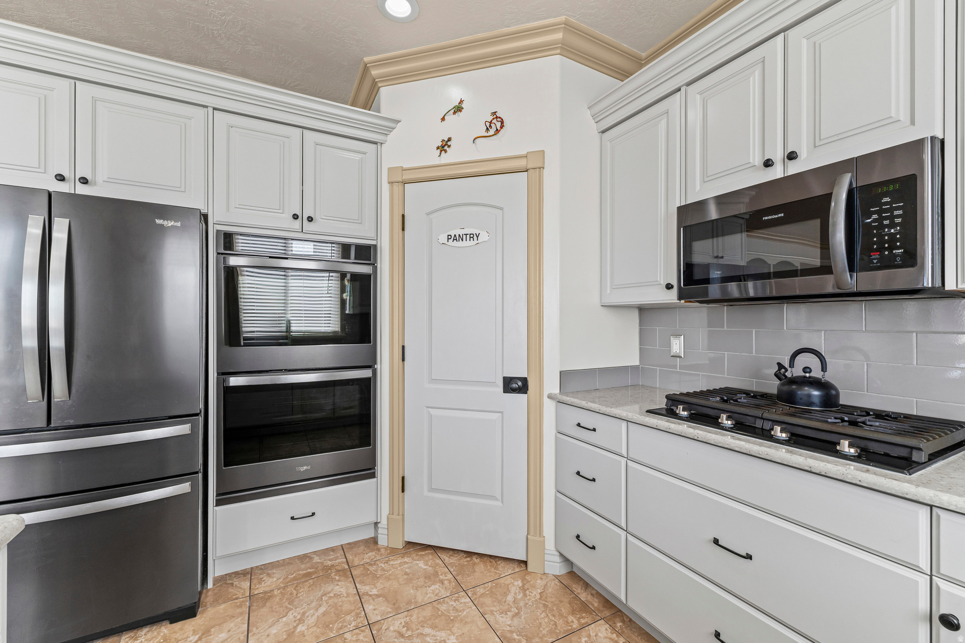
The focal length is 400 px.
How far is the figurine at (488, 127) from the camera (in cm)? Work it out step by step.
Edge pixels: (496, 112), (473, 143)
True size ≈ 20.8 cm
Size in the image = sqrt((496 - 473)^2 + (143 - 112)^2) = 39 px
Distance from the camera = focal length * true size / size in the image = 400 * 20.8 / 39 = 213.3 cm
